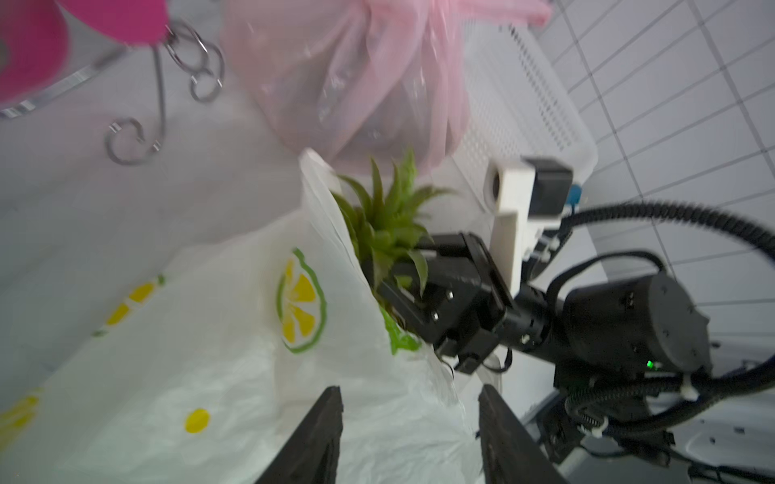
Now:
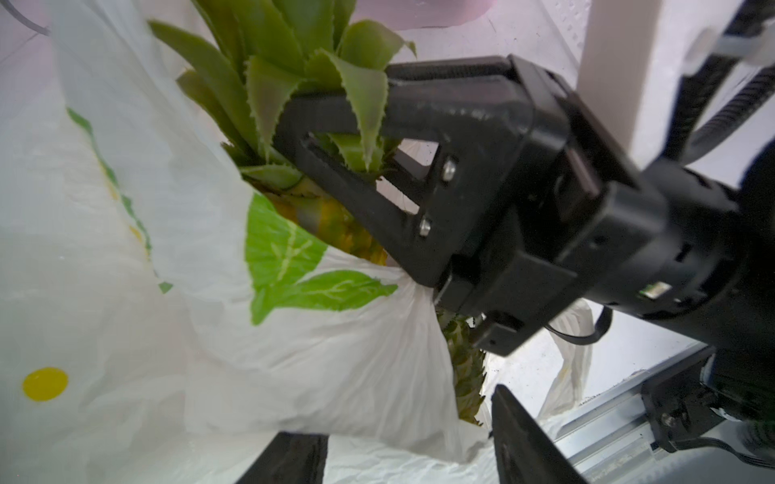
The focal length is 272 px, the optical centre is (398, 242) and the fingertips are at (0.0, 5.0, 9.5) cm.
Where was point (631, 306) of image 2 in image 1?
[517, 346]
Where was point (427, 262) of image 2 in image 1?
[433, 332]
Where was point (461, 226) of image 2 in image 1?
[452, 317]
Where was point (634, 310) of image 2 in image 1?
[518, 348]
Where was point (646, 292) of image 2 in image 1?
[522, 339]
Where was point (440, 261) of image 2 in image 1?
[440, 332]
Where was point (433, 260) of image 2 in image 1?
[437, 331]
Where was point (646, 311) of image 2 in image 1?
[523, 349]
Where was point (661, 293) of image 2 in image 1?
[527, 340]
